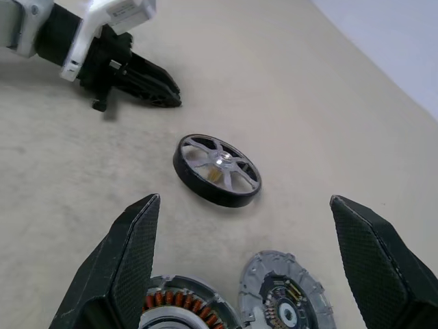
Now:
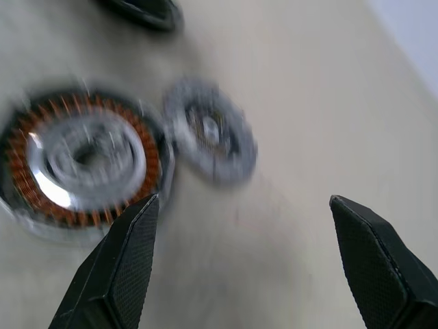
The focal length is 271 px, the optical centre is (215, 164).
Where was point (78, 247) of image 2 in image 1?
out of view
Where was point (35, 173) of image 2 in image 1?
out of view
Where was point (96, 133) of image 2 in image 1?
out of view
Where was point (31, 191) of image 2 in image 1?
out of view
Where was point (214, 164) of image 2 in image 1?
out of view
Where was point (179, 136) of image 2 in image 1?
out of view
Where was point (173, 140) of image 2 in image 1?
out of view
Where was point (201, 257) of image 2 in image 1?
out of view
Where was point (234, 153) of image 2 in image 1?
out of view
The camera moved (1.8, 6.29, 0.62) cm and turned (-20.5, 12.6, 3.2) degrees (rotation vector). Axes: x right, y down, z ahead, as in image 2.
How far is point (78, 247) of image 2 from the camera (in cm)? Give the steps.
Same point in image 1: out of view, so can't triangulate
Depth by eye: about 13.8 cm
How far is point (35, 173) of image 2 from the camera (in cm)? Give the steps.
Same point in image 1: out of view, so can't triangulate
Depth by eye: about 13.7 cm
